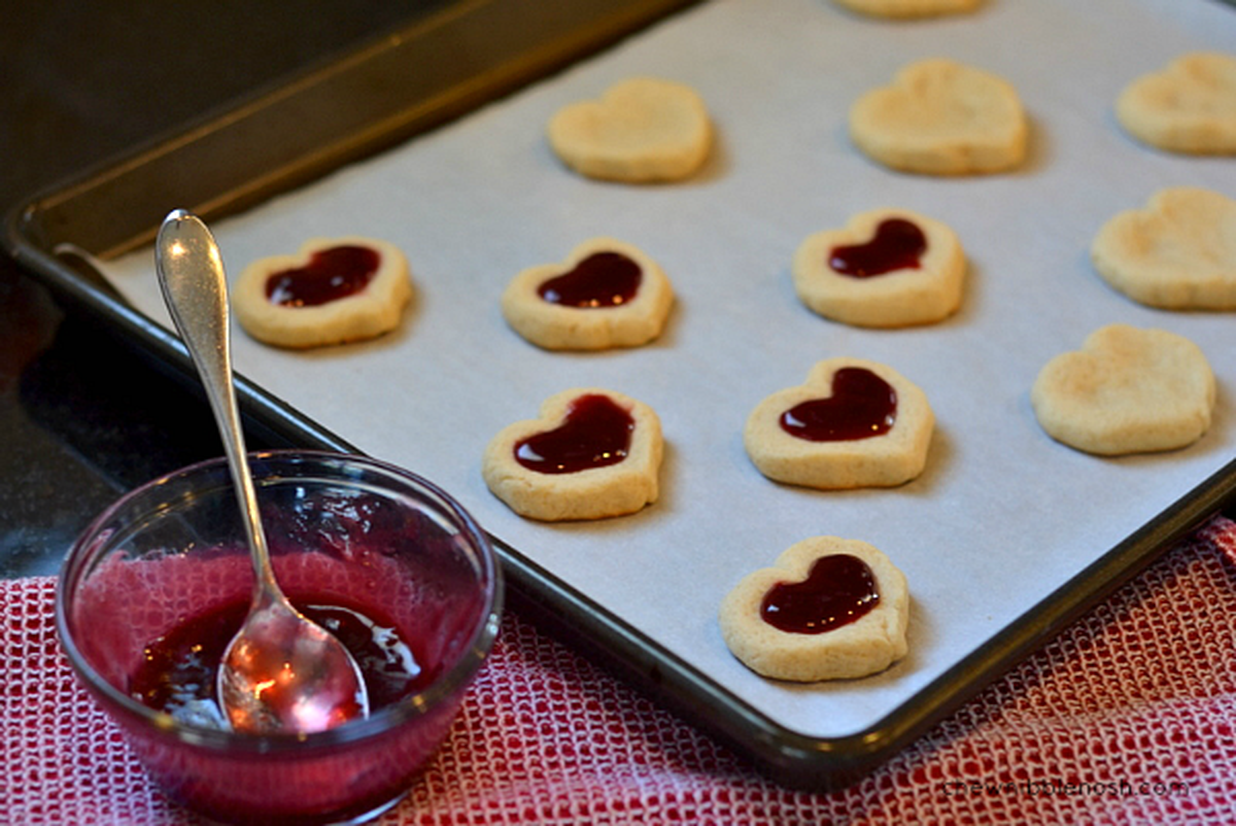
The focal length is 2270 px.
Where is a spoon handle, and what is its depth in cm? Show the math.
Pixel: (209, 351)
Edge pixels: (176, 211), (266, 590)
Size in the image = √((266 - 176)² + (590 - 211)²) = 390 px
Physical size ≈ 9.2 cm
Depth = focal length × physical size / size in the image = 2270 × 9.2 / 390 = 53.5 cm
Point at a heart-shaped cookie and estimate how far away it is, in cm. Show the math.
Pixel: (843, 429)
Edge pixels: (744, 439), (934, 419)
Size in the image = √((934 - 744)² + (439 - 419)²) = 191 px
Physical size ≈ 5.0 cm
Depth = focal length × physical size / size in the image = 2270 × 5.0 / 191 = 59.4 cm
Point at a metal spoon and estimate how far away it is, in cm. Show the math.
Pixel: (275, 631)
Edge pixels: (176, 211), (303, 730)
Size in the image = √((303 - 176)² + (730 - 211)²) = 534 px
Physical size ≈ 11.8 cm
Depth = focal length × physical size / size in the image = 2270 × 11.8 / 534 = 50.2 cm
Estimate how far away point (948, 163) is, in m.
0.715
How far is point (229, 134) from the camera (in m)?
0.691
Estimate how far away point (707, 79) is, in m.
0.768
